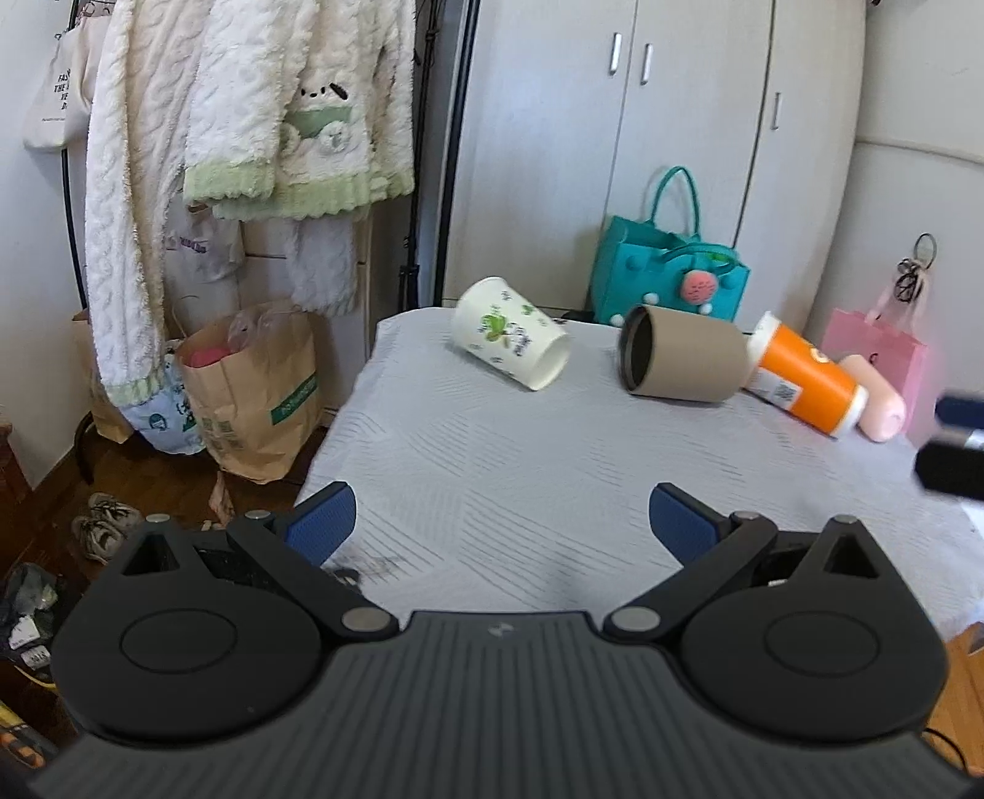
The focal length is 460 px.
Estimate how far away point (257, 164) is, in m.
0.429
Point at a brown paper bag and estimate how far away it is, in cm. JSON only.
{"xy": [254, 403], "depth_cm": 84.9}
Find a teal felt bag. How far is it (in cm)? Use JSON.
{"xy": [647, 265], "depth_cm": 80.1}
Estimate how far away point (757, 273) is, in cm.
104.4
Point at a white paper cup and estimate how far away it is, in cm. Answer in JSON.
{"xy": [493, 326], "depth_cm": 35.2}
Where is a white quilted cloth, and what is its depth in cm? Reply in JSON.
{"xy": [497, 495], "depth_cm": 26.1}
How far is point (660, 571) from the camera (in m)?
0.222
